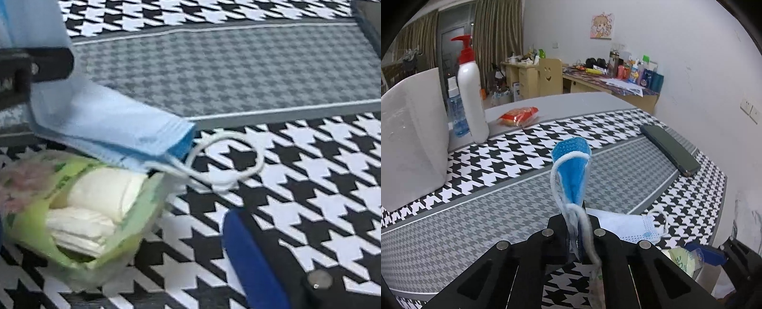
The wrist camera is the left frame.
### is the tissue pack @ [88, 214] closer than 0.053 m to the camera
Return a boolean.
False

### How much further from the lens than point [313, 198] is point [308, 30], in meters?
0.109 m

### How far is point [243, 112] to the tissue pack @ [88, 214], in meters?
0.113 m

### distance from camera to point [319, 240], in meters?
0.142 m

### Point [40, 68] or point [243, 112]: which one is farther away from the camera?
Point [243, 112]

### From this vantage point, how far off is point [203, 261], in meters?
0.137 m

